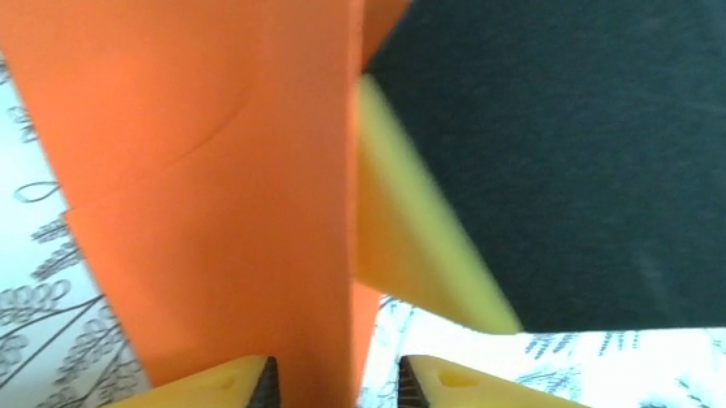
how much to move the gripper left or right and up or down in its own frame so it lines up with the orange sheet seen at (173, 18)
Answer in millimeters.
Move 34mm to the left and 59mm up.
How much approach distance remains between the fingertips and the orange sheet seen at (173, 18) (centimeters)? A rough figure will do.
4cm or so.
